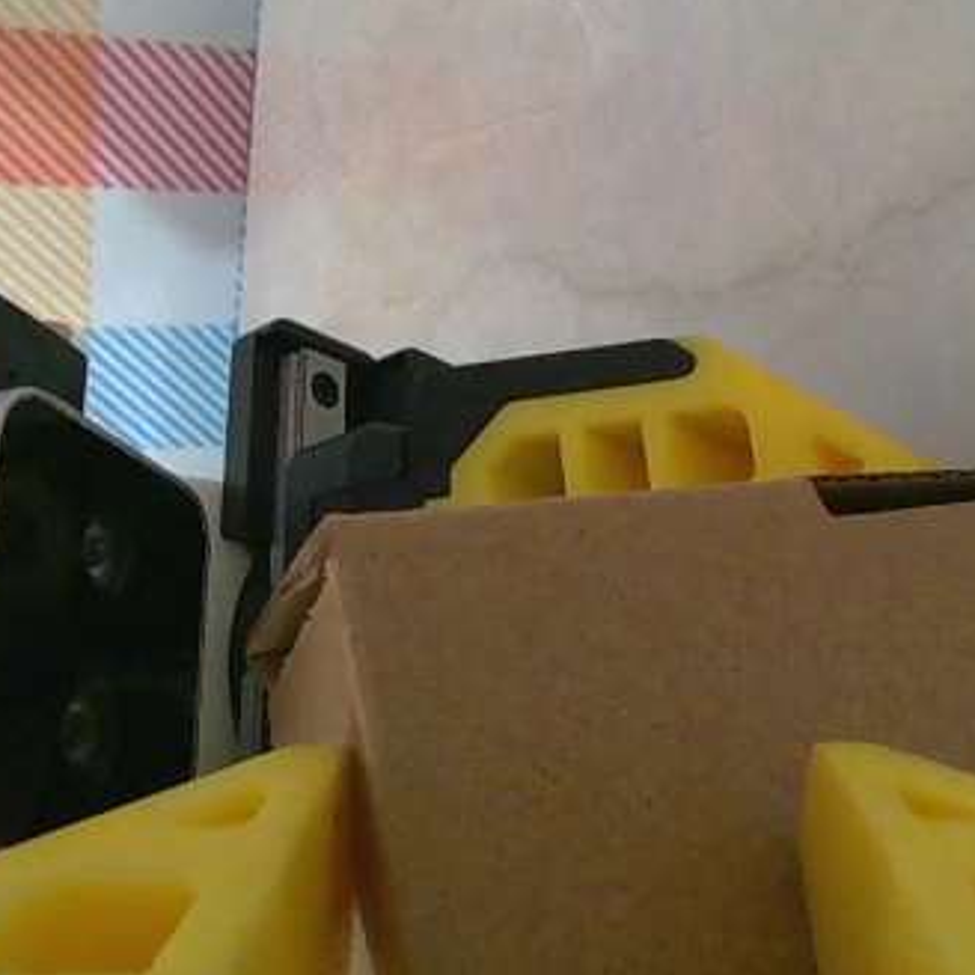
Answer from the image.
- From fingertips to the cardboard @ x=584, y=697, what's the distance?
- 9 mm.
